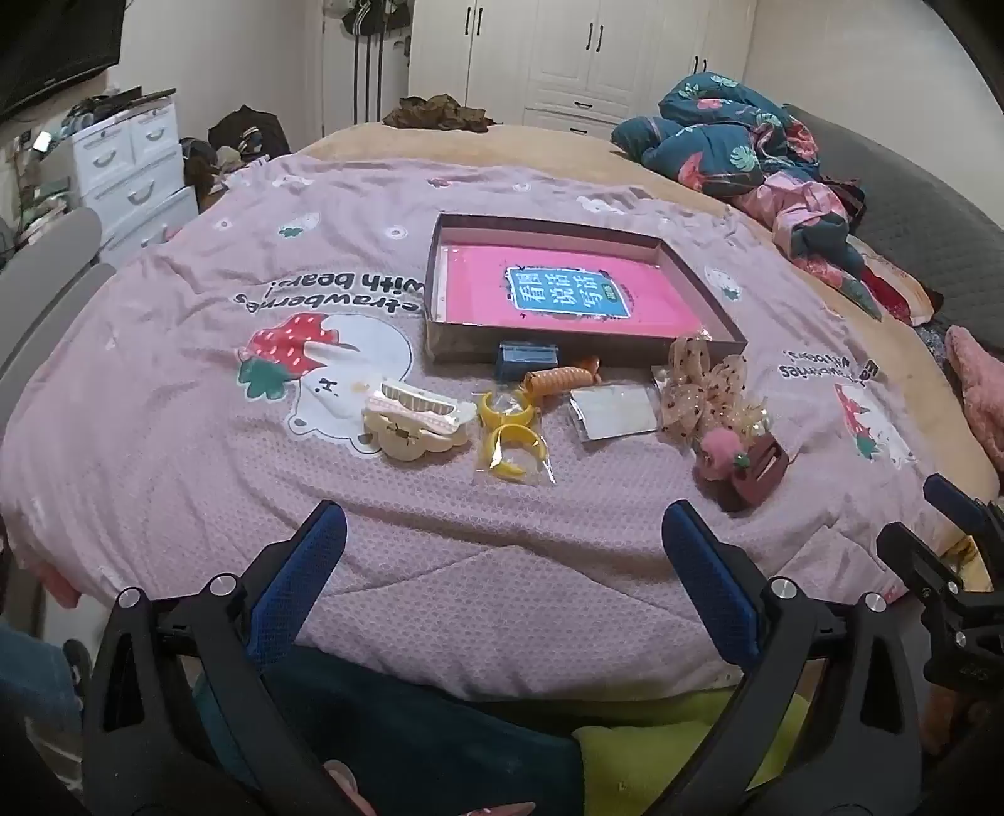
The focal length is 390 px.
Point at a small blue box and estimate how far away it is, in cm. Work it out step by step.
Pixel: (518, 358)
Edges: (496, 362), (558, 362)
Span in the image = 558 - 496 = 62 px
Actual span ~ 4.5 cm
Distance from the camera = focal length * actual span / span in the image = 390 * 4.5 / 62 = 28.3 cm
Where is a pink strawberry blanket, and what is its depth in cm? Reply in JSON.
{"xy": [193, 417], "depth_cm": 22.5}
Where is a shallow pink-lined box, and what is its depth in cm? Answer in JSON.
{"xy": [615, 295], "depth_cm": 40.3}
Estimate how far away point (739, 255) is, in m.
0.557
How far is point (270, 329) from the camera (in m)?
0.300
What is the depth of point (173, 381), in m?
0.242
